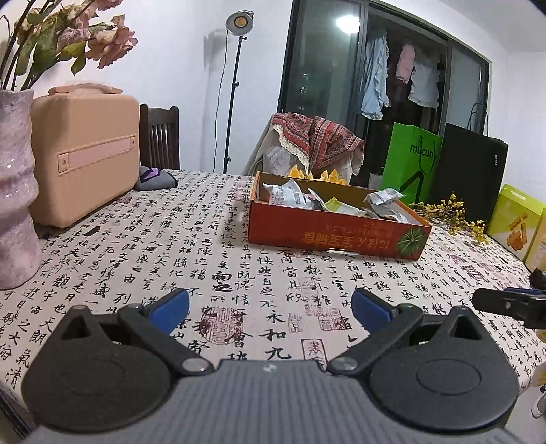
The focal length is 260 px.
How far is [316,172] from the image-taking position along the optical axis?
134.3 centimetres

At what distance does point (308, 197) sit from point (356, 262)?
140mm

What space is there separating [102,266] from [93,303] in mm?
74

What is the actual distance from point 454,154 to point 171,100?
1.293 meters

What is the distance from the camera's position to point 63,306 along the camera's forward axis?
205 millimetres

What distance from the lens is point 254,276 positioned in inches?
12.95

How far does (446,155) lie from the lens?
27.00 inches

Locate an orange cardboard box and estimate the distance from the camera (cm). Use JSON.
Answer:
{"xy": [327, 235], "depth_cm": 40.3}

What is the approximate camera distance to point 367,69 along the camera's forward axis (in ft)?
7.606

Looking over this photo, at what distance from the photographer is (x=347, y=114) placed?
205.4 centimetres

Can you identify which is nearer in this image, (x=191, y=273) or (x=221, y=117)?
(x=191, y=273)

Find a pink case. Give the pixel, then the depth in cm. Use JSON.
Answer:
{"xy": [85, 156], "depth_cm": 35.4}

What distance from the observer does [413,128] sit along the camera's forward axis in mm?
647

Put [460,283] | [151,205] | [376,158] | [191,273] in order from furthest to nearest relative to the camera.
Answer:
1. [376,158]
2. [151,205]
3. [460,283]
4. [191,273]

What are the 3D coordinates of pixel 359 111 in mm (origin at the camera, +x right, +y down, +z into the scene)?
(984, -1286, 2502)

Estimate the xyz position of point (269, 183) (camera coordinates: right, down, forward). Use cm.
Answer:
(-0.3, -10.3, 59.6)

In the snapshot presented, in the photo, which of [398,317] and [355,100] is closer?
[398,317]

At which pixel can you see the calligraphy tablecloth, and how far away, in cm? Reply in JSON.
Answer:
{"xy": [204, 253], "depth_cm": 36.2}

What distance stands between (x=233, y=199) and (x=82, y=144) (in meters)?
0.361

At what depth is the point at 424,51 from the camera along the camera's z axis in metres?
2.167
